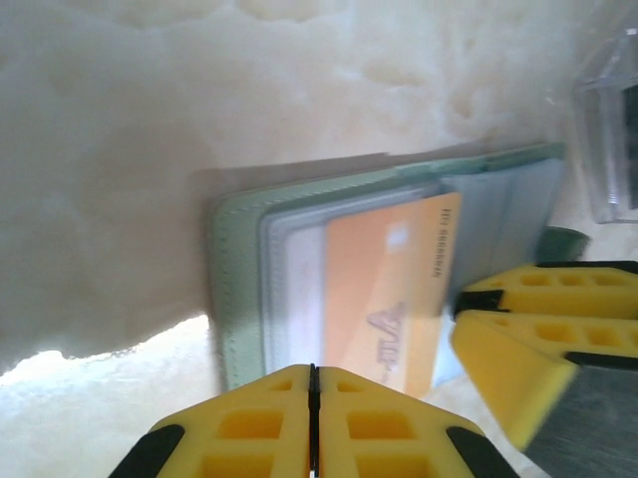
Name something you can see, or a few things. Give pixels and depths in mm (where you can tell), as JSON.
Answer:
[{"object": "clear plastic box", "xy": [610, 129]}, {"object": "orange card", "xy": [389, 299], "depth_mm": 125}]

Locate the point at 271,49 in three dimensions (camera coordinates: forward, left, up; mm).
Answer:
(87, 9, 43)

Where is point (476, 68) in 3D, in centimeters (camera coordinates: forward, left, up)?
(12.6, -5.3, 5.6)

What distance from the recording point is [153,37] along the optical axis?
0.074m

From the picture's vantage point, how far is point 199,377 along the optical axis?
10.8 centimetres

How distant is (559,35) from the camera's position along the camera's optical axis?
0.145 m

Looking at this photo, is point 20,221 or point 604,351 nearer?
point 20,221

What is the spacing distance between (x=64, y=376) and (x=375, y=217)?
0.280ft

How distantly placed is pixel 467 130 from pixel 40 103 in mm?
122

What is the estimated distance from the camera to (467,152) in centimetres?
13.9

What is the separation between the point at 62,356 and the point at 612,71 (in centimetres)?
21.7

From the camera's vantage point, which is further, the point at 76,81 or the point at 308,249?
the point at 308,249

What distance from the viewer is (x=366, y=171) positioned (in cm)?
11.5

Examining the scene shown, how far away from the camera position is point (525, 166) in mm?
148

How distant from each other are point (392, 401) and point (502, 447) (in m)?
0.265

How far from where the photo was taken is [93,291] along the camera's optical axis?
8.4cm

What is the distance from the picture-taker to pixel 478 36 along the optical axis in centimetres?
12.1
